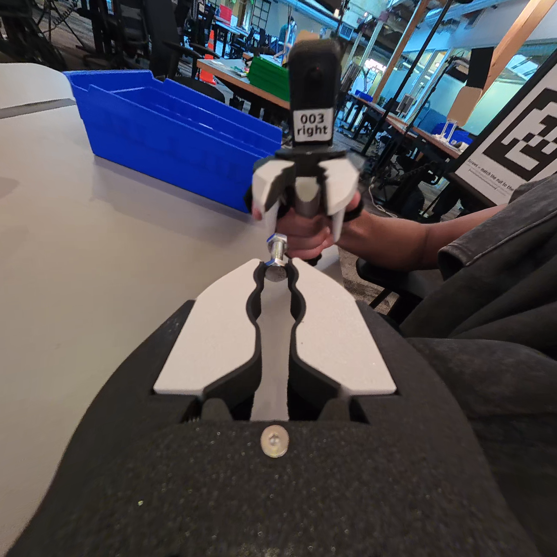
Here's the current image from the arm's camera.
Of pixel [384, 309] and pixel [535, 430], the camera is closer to pixel [535, 430].
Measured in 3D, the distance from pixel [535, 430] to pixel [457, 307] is 16.3 cm.
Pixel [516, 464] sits 19.8 cm from the camera.
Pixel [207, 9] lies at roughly 402.7 cm from the camera.
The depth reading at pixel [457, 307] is 32.8 cm.
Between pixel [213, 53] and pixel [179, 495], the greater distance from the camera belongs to pixel [213, 53].
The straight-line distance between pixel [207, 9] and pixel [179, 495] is 625.9 cm.
